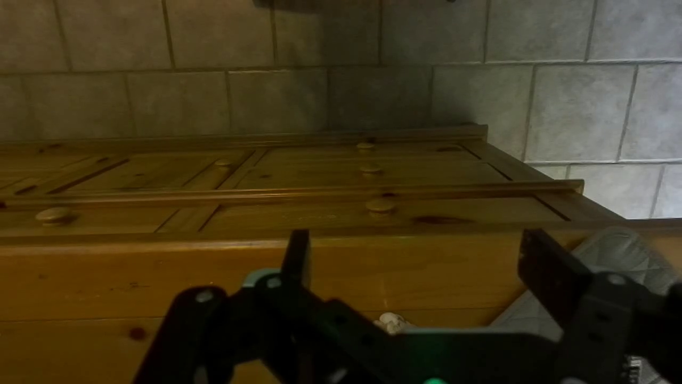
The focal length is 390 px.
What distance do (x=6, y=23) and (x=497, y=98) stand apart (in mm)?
1487

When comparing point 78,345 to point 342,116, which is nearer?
point 78,345

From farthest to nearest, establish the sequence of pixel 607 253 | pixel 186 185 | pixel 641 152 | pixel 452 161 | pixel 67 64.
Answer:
pixel 641 152 → pixel 67 64 → pixel 452 161 → pixel 186 185 → pixel 607 253

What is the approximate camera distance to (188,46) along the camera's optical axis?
3.816 ft

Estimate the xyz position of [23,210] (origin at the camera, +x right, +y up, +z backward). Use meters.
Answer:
(-0.542, -0.029, -0.664)

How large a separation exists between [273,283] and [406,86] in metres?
1.18

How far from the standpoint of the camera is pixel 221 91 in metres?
1.21

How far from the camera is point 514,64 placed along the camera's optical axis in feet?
3.96

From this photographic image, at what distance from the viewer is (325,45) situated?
3.833 ft

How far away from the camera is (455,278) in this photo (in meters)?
0.42

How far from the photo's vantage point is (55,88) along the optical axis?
3.946ft

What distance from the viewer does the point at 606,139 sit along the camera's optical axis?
51.48 inches

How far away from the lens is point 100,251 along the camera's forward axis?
407mm

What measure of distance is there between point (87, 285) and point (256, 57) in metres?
0.91

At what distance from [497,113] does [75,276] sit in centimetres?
120.4

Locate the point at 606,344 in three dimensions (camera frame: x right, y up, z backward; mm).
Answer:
(56, -32, -83)

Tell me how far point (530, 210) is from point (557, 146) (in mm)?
841

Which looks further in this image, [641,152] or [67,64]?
[641,152]

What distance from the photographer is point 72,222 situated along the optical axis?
601mm

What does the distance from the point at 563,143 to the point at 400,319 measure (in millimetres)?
1143

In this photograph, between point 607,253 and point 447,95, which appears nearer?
point 607,253

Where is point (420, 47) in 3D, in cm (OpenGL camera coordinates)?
(23.3, 44.1, -117.8)

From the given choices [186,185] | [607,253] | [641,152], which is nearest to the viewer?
[607,253]
